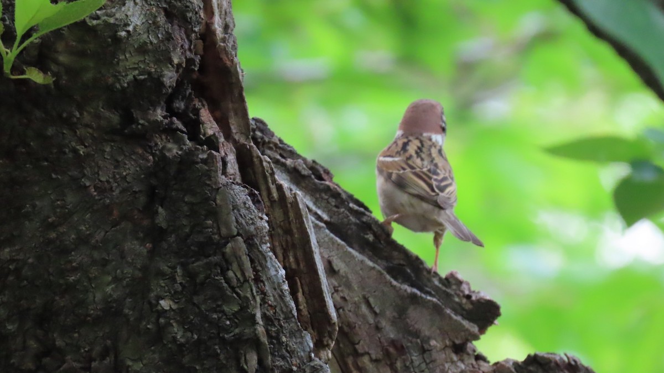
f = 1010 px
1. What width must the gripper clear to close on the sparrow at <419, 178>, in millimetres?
That'd be about 45 mm.
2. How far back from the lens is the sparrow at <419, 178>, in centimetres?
Depth: 59.5 cm.
